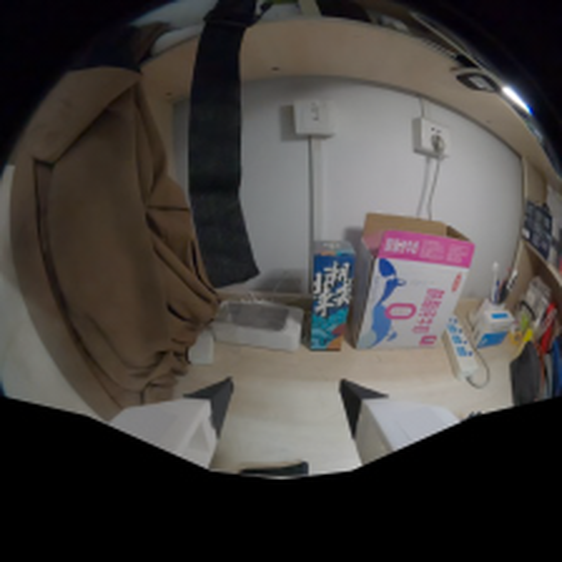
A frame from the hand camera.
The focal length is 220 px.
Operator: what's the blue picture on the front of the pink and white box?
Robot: a blue animal, maybe a whale or dolphin
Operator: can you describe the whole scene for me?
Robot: a light wooden desk sits against a pale wall with two white electrical fittings on it. a brown cloth hangs on the left, a black strap hangs down near it, and a few boxes stand toward the back of the desk. on the right there's a white power strip and some small clutter, and the gripper's jaws poke in from the bottom.
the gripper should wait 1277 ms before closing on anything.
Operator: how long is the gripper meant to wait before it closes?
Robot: 1277 ms
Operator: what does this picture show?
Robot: a fisheye view from a gripper over a wooden desk with some boxes, a brown cloth and a power strip.
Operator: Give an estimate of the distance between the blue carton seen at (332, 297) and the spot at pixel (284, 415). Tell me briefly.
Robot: Just about 23.3 cm.
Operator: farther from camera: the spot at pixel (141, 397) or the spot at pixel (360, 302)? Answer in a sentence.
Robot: The spot at pixel (360, 302) is the farther one.
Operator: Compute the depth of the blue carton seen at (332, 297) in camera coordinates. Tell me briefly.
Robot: Close to 39.2 cm.
